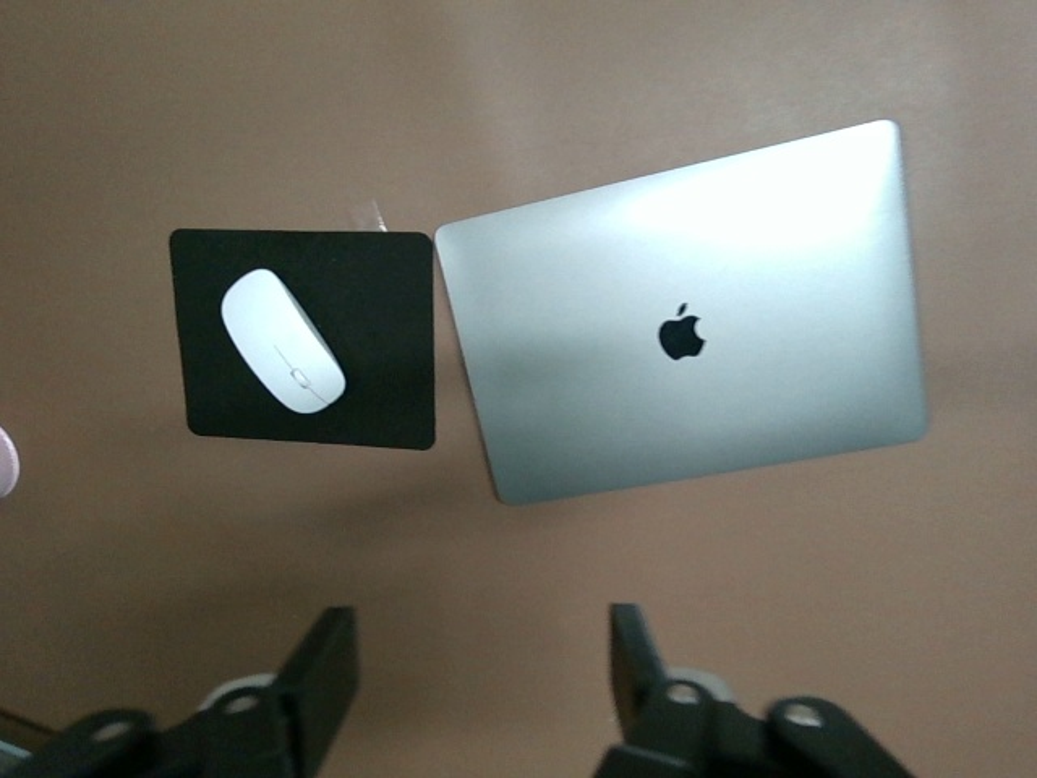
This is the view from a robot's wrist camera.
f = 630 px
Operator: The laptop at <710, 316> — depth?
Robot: Roughly 42.7 centimetres.
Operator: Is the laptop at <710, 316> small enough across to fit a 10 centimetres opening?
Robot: no
